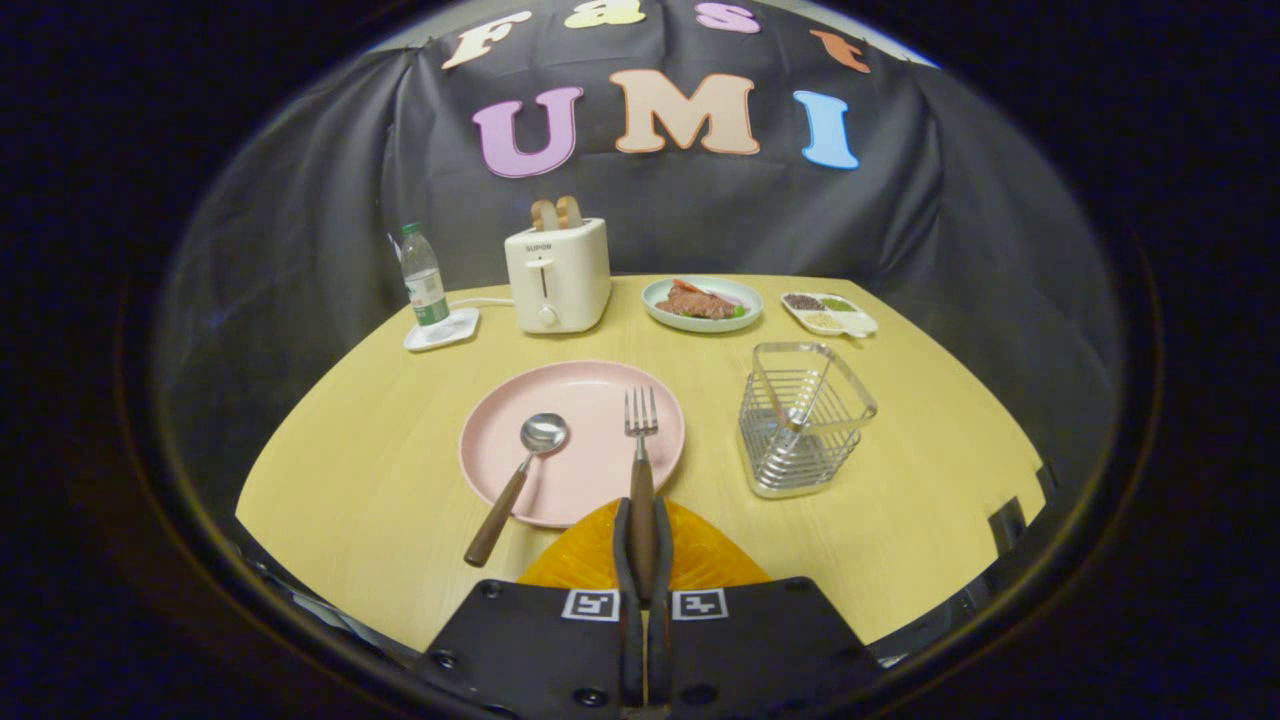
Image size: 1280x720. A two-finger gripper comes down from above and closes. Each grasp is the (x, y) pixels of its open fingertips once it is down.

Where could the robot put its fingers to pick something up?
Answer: [[484, 514], [538, 522]]

